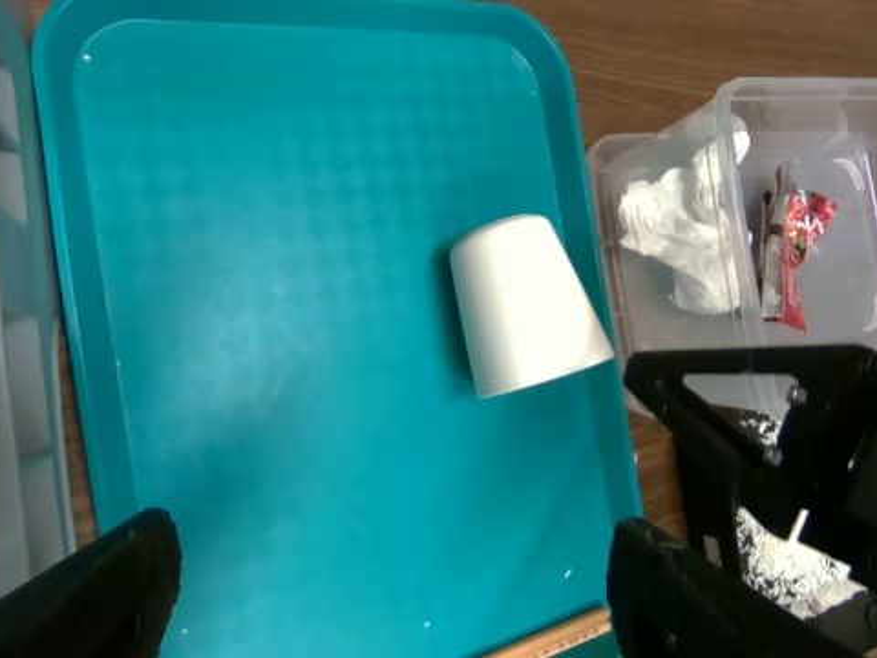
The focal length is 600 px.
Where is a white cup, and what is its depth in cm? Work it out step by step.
Location: (534, 337)
Opposite edges: (498, 222), (547, 381)
Size in the image = √((547 - 498)² + (381 - 222)²) = 166 px
True size ≈ 8.5 cm
Distance = focal length × true size / size in the image = 600 × 8.5 / 166 = 30.7 cm
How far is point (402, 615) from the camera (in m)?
0.326
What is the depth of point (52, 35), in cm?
26.8
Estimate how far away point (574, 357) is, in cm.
30.3
